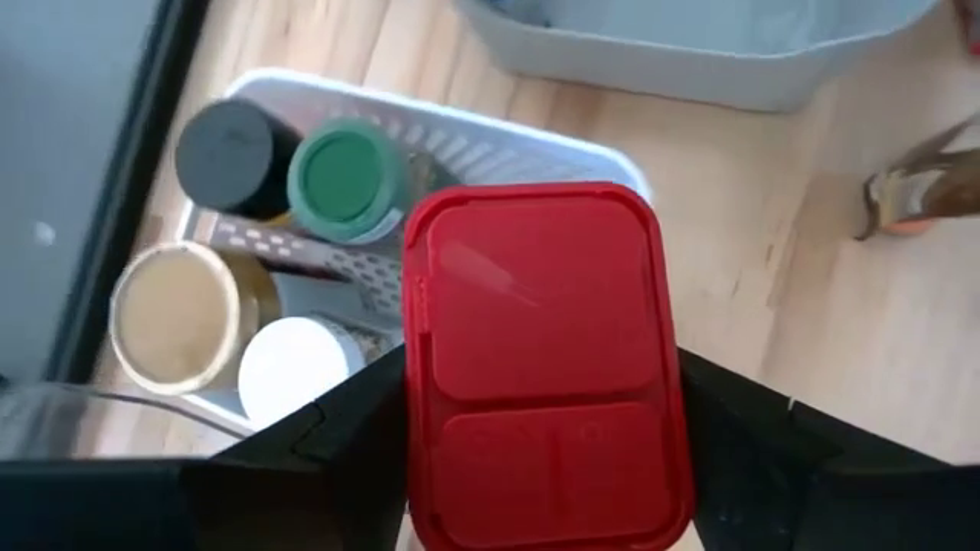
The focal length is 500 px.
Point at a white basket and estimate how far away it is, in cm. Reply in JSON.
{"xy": [460, 146], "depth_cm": 22.1}
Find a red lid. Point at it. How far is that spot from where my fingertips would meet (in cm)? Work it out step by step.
Where the fingertips would meet: pixel (540, 366), depth ≈ 11.0 cm
Red lid: pixel (536, 306), depth ≈ 8.4 cm
Forward = object depth − fingertip depth = 8.4 − 11.0 = -2.6 cm
Right of the fingertips ≈ -0.3 cm
Down from the fingertips ≈ -1.5 cm
Straight-line distance = √(forward² + right² + down²) = √((-2.6)² + (-0.3)² + (-1.5)²) = 3.0 cm
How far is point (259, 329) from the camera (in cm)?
18.3
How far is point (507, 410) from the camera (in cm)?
8.1
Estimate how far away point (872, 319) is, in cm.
23.3
